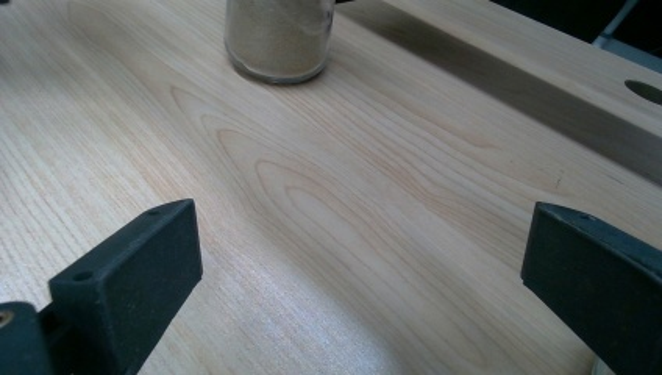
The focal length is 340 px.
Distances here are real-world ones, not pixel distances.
Give me the direct distance from the spot at pixel (53, 22) to the spot at pixel (419, 130). A rough figure will do. -> 32cm
How far away from the viewer does the spot at pixel (419, 130) sit? A rough figure will do. -> Around 27cm.
What depth does the camera see the spot at pixel (476, 230) at? A rough figure will do. -> That's 21cm.
By what amount is the spot at pixel (387, 88) deeper than the spot at pixel (345, 350)? A rough figure will do. -> Close to 16cm.
Give me the range from the camera to the spot at pixel (53, 22). A rough figure will do. -> I'd estimate 29cm.
So how far away from us is the spot at pixel (534, 102) in this picture? A rough figure will do. -> Somewhere near 33cm.
How far does the spot at pixel (512, 205) lie from the point of view of this shot? A rough figure will do. -> 23cm.
